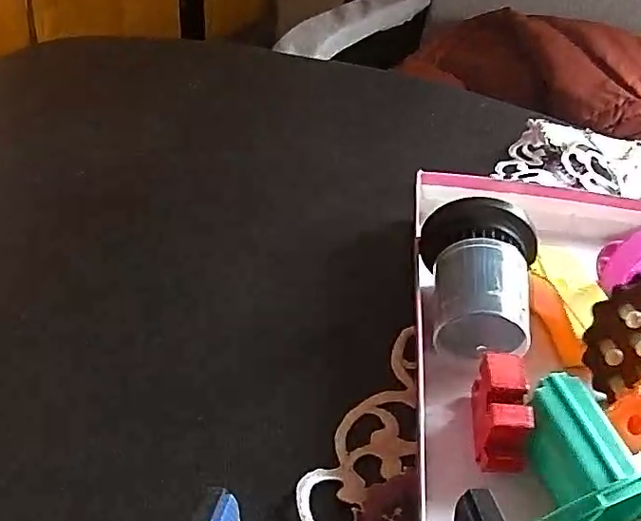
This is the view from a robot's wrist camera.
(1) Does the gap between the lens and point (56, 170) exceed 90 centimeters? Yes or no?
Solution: no
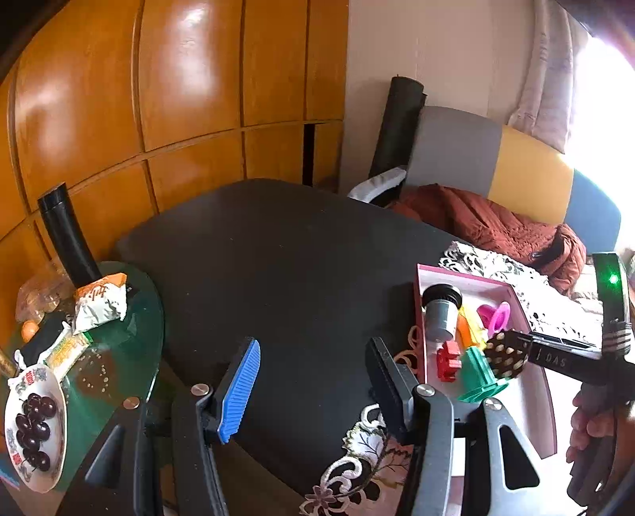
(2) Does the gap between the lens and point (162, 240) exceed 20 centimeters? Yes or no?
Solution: yes
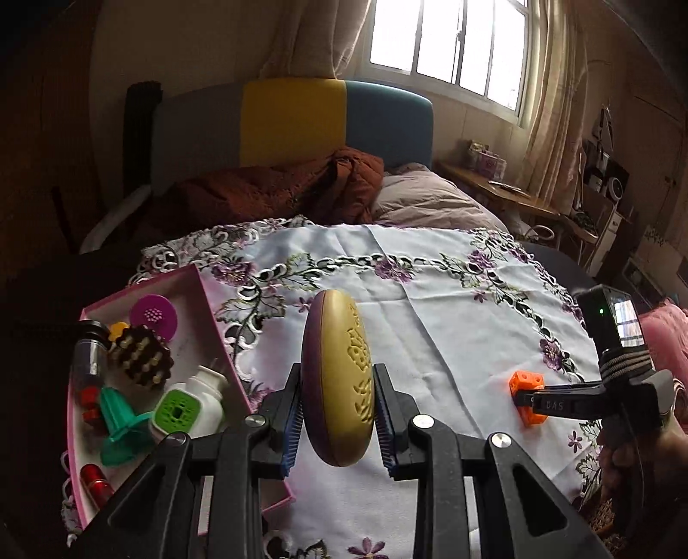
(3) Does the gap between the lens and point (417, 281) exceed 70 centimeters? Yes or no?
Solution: no
